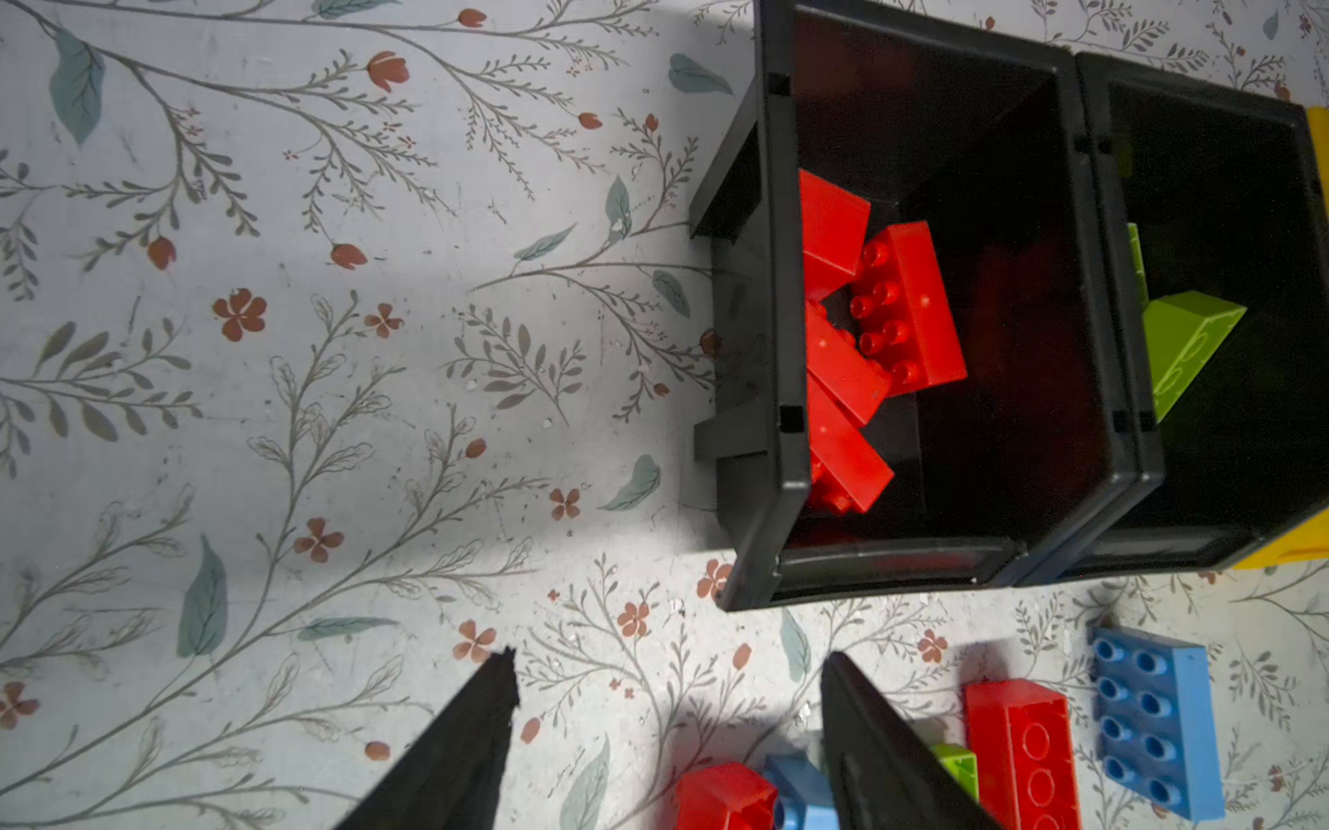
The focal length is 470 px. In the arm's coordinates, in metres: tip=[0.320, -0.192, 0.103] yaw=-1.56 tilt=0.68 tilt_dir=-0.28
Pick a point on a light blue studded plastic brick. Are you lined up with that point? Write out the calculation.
Light blue studded plastic brick: at (1156, 707)
Spot straight below the gripper: (610, 597)
Error right in the image ≈ 0.233 m
Error up in the image ≈ -0.049 m
Image right, in the arm's axes = (cos(yaw), sin(yaw)) = (cos(-1.56), sin(-1.56)) = (0.011, -1.000)
Image up, in the arm's axes = (-sin(yaw), cos(yaw)) = (1.000, 0.011)
Move = error right * image right + error up * image up = 0.233 * (0.011, -1.000) + (-0.049) * (1.000, 0.011) = (-0.046, -0.234) m
Goal = tip + move = (0.320, -0.192) + (-0.046, -0.234) = (0.274, -0.426) m
Distance to move = sqrt((-0.046)^2 + (-0.234)^2) = 0.238 m
Lined up (within 0.02 m)? 0.238 >= 0.02, so no
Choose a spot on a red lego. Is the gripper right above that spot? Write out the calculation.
Red lego: at (1017, 716)
Spot straight below the gripper: (610, 597)
Error right in the image ≈ 0.166 m
Error up in the image ≈ -0.048 m
Image right, in the arm's axes = (cos(yaw), sin(yaw)) = (cos(-1.56), sin(-1.56)) = (0.011, -1.000)
Image up, in the arm's axes = (-sin(yaw), cos(yaw)) = (1.000, 0.011)
Move = error right * image right + error up * image up = 0.166 * (0.011, -1.000) + (-0.048) * (1.000, 0.011) = (-0.046, -0.167) m
Goal = tip + move = (0.320, -0.192) + (-0.046, -0.167) = (0.274, -0.359) m
Distance to move = sqrt((-0.046)^2 + (-0.167)^2) = 0.173 m
Lined up (within 0.02 m)? 0.173 >= 0.02, so no
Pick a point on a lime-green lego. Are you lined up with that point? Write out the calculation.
Lime-green lego: at (1188, 321)
Spot straight below the gripper: (610, 597)
Error right in the image ≈ 0.224 m
Error up in the image ≈ 0.101 m
Image right, in the arm's axes = (cos(yaw), sin(yaw)) = (cos(-1.56), sin(-1.56)) = (0.011, -1.000)
Image up, in the arm's axes = (-sin(yaw), cos(yaw)) = (1.000, 0.011)
Move = error right * image right + error up * image up = 0.224 * (0.011, -1.000) + 0.101 * (1.000, 0.011) = (0.103, -0.223) m
Goal = tip + move = (0.320, -0.192) + (0.103, -0.223) = (0.423, -0.415) m
Distance to move = sqrt(0.103^2 + (-0.223)^2) = 0.246 m
Lined up (within 0.02 m)? 0.246 >= 0.02, so no
